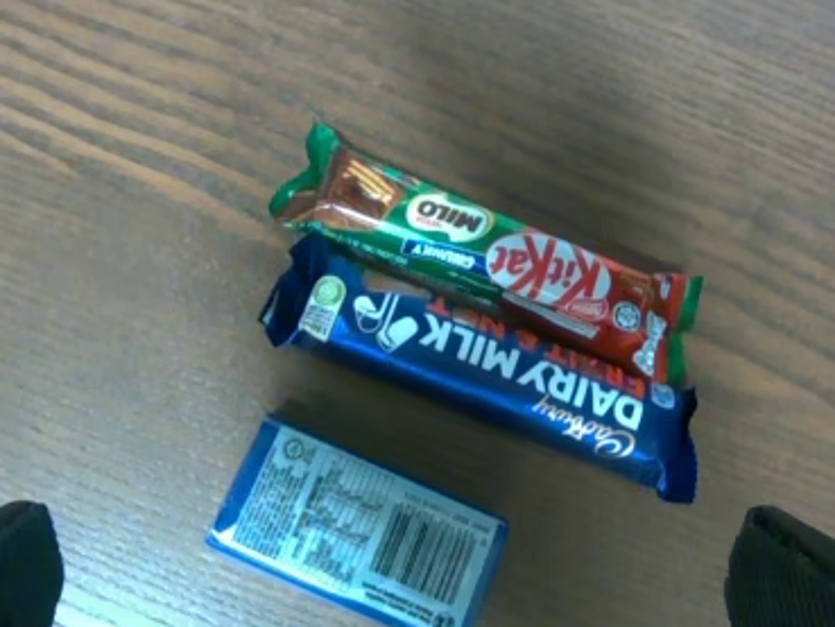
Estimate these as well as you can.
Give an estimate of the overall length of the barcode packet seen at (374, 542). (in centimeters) 7
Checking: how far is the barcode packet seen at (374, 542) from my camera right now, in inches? 8
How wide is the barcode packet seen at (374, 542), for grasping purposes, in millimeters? 37
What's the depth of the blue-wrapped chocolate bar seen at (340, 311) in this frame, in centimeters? 22
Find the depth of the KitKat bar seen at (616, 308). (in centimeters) 23
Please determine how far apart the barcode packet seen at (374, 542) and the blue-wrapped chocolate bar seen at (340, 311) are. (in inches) 3
